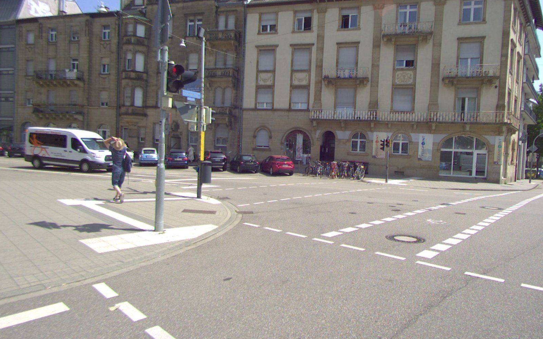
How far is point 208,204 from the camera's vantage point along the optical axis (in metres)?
10.7

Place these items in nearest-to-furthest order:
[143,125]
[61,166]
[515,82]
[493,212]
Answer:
[493,212], [61,166], [515,82], [143,125]

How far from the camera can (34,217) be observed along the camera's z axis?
7209 millimetres

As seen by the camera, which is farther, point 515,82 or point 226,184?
point 515,82

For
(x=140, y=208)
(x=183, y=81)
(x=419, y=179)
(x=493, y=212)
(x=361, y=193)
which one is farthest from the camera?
(x=419, y=179)

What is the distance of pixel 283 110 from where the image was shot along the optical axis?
105 ft

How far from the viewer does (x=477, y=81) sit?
26.7m

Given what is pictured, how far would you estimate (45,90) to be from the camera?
41.2 metres

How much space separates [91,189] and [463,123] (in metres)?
26.4

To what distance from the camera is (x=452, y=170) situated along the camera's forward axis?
2785 centimetres

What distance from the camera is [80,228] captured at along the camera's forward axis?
6598 millimetres

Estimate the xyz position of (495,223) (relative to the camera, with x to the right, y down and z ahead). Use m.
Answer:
(5.68, 1.32, 8.33)

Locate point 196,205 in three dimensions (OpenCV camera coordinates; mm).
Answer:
(-2278, 1041, 10501)

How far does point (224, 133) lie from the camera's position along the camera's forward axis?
34.5 meters

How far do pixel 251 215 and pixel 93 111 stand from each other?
3685 cm

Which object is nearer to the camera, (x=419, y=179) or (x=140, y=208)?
(x=140, y=208)

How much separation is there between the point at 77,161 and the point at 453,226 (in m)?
20.1

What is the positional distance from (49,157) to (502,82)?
32.7 metres

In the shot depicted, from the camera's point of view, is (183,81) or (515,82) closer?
(183,81)

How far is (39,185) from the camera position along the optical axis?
11805 mm

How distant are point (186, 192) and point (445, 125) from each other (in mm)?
23138

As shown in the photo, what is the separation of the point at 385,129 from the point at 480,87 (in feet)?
26.5

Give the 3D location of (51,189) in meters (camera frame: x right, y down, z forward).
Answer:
(-7.08, 0.61, 11.33)
